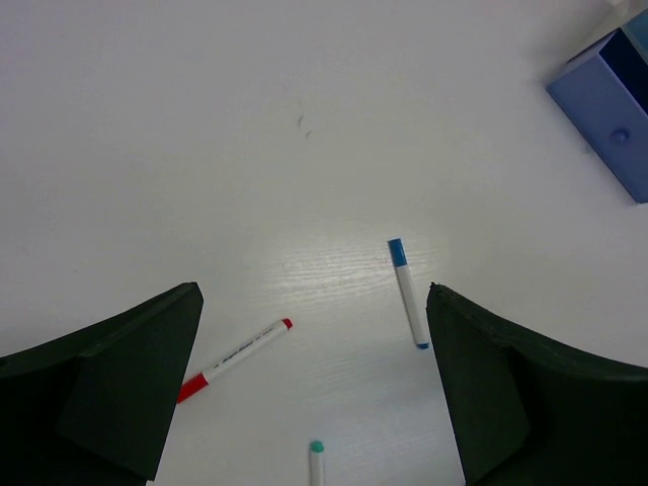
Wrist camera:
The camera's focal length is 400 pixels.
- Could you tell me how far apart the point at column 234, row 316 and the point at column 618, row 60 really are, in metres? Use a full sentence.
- A straight line from the point at column 234, row 316 to the point at column 618, row 60 would be 0.601 m long.
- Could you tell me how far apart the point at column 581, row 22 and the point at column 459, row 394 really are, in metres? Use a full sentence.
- A straight line from the point at column 581, row 22 to the point at column 459, row 394 would be 0.697 m long.
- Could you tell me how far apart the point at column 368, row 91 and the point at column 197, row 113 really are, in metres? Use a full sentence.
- A straight line from the point at column 368, row 91 to the point at column 197, row 113 would be 0.192 m long.
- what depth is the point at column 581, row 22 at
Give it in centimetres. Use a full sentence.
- Looking through the camera, the point at column 581, row 22 is about 59.1 cm away.
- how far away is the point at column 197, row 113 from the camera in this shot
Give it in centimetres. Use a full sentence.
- The range from the camera to the point at column 197, row 113 is 39.2 cm.
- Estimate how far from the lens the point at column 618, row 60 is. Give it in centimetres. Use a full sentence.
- The point at column 618, row 60 is at a depth of 53.6 cm.
